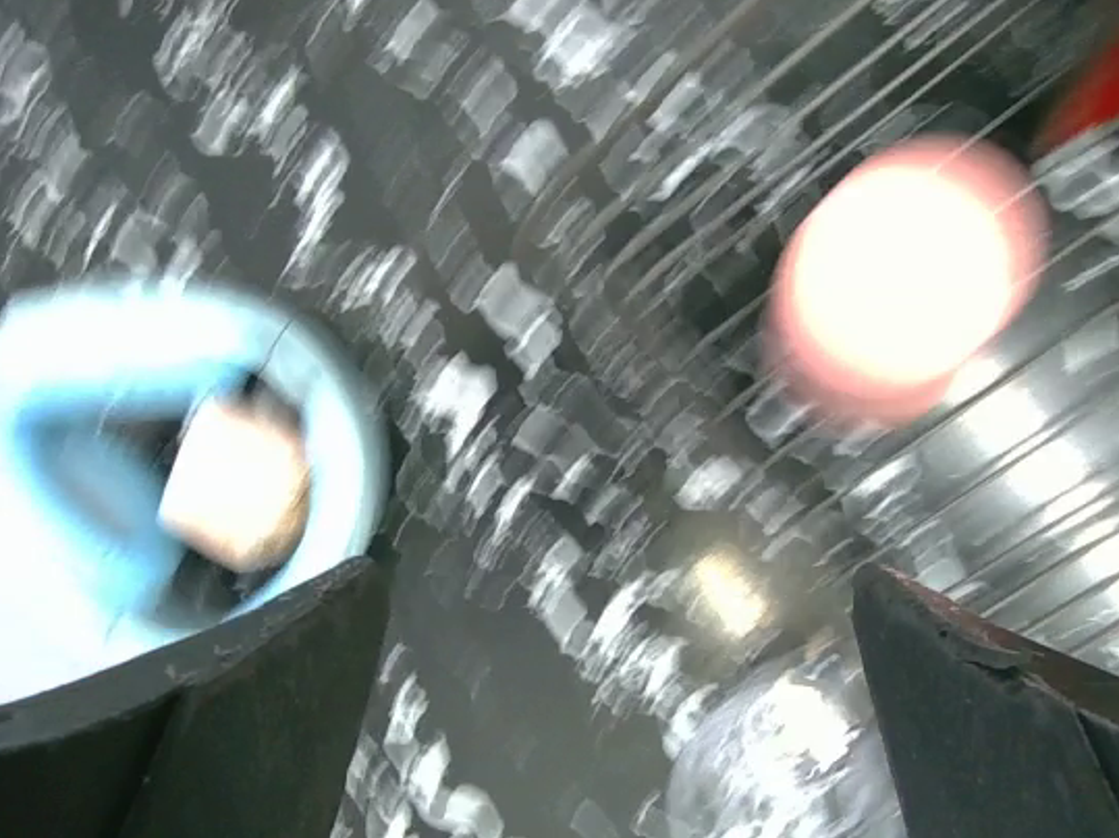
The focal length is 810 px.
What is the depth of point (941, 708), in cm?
10.8
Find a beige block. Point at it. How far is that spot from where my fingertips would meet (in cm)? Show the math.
Where the fingertips would meet: at (621, 575), depth ≈ 14.9 cm
Beige block: at (239, 482), depth ≈ 39.2 cm
Ahead = object depth - fingertip depth = 39.2 - 14.9 = 24.3 cm
Right of the fingertips ≈ -18.9 cm
Down from the fingertips ≈ -1.3 cm
Distance = √(ahead² + right² + down²) = √(24.3² + (-18.9)² + (-1.3)²) = 30.8 cm
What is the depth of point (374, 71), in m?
0.430
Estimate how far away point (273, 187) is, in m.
0.448
